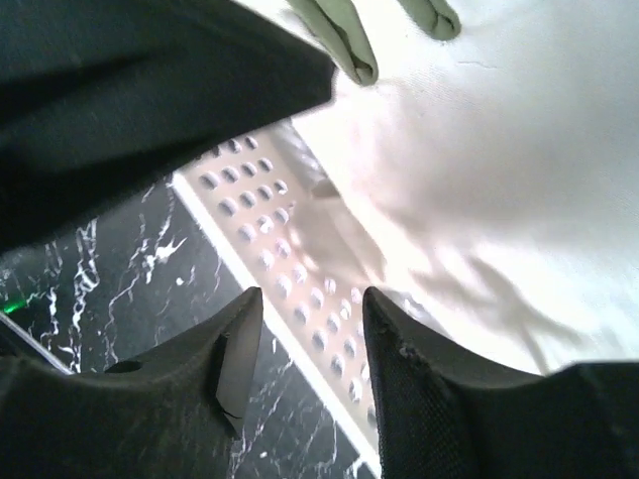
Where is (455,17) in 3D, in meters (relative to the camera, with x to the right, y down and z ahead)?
(0.049, -0.080, 0.142)

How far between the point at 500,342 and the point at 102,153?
0.505 feet

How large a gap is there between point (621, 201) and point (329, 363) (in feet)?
0.436

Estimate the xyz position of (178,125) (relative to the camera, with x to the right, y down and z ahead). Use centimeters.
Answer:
(-2.9, -2.3, 8.1)

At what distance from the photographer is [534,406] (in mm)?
40

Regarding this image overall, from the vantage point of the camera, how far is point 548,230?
15.5 centimetres

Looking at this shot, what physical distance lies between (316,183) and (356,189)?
0.047 meters

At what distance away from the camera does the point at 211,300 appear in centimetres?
30.3

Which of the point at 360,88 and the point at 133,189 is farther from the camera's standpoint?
the point at 360,88

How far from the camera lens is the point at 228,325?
0.100 metres

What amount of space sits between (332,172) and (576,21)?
0.100 m

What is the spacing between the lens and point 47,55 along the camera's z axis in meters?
0.063

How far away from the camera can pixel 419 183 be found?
16.4cm

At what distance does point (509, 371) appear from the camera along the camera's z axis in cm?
7.1

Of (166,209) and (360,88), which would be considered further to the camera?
(166,209)

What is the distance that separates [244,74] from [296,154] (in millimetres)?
153

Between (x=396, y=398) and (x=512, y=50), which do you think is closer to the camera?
(x=396, y=398)

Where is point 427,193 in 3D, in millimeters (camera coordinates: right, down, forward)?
(45, -19, 164)

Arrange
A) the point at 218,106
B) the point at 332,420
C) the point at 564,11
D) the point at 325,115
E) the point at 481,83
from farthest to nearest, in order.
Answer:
1. the point at 332,420
2. the point at 325,115
3. the point at 481,83
4. the point at 564,11
5. the point at 218,106

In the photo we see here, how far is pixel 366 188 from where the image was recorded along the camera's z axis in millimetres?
172

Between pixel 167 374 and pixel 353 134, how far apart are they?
0.131 metres

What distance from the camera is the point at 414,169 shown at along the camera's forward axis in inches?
6.46

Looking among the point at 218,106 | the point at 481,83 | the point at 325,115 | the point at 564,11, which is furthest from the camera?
the point at 325,115
